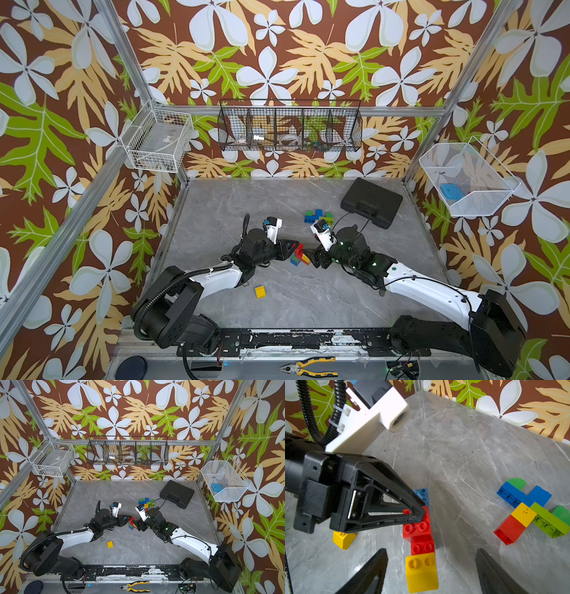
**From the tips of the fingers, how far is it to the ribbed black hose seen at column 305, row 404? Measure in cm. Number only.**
19.9

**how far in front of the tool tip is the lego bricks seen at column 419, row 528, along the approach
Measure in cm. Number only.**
3.5

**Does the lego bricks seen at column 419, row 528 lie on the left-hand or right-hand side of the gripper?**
left

